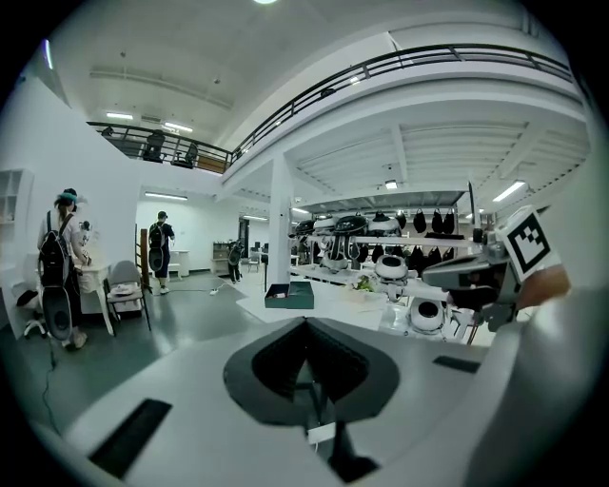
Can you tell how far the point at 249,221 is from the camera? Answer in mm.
6194 millimetres
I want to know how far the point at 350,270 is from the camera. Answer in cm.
170 centimetres
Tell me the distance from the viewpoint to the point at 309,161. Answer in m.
2.50 metres
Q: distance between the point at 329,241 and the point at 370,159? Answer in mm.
1904 millimetres
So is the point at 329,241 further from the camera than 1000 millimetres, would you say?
yes
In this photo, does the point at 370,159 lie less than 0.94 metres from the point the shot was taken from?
no
